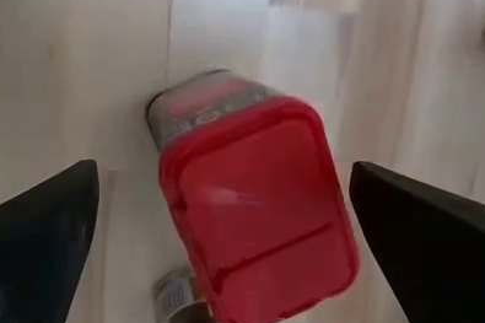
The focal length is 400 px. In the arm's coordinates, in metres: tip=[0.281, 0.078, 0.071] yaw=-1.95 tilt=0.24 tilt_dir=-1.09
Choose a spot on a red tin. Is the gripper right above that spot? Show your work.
Red tin: at (254, 206)
Going straight down, the gripper lands at: (231, 177)
Error right in the image: about 0.007 m
Error up in the image: about -0.009 m
Image right, in the arm's axes = (cos(yaw), sin(yaw)) = (cos(-1.95), sin(-1.95)) = (-0.370, -0.929)
Image up, in the arm's axes = (-sin(yaw), cos(yaw)) = (0.929, -0.370)
Move = error right * image right + error up * image up = 0.007 * (-0.370, -0.929) + (-0.009) * (0.929, -0.370) = (-0.011, -0.003) m
Goal = tip + move = (0.281, 0.078) + (-0.011, -0.003) = (0.270, 0.075) m
Distance to move = sqrt((-0.011)^2 + (-0.003)^2) = 0.011 m
Lined up (within 0.02 m)? 0.011 < 0.02, so yes
